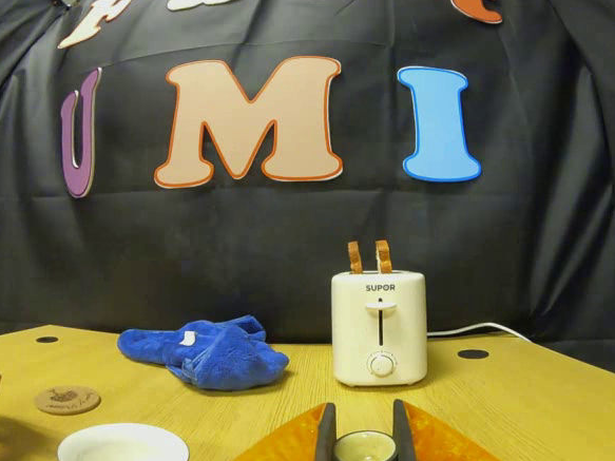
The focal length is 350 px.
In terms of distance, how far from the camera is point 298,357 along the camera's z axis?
0.598 m

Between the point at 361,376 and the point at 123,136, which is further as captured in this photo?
the point at 123,136

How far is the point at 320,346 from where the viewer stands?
0.670m

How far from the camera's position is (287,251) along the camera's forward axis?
0.670m

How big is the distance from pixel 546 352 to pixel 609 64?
787 millimetres

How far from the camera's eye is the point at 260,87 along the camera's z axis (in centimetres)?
67.0

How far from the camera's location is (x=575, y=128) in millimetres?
560

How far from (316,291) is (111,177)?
54.3 centimetres

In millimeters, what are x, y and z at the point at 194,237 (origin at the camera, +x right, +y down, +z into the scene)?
(-234, 13, 673)

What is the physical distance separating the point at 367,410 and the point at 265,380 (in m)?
0.161

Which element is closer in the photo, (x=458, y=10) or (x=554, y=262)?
(x=554, y=262)

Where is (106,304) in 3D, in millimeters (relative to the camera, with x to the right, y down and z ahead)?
(-486, 179, 684)

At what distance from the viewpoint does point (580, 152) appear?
0.539m

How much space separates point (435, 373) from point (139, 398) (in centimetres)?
43.2

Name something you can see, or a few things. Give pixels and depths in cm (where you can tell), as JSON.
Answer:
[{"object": "open teacup", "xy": [123, 458]}, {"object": "lid", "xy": [365, 452], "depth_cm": 9.7}]

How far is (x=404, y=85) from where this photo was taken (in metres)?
0.666

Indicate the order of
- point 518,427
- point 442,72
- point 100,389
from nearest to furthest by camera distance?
point 518,427
point 100,389
point 442,72

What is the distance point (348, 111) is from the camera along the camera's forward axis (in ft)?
2.192
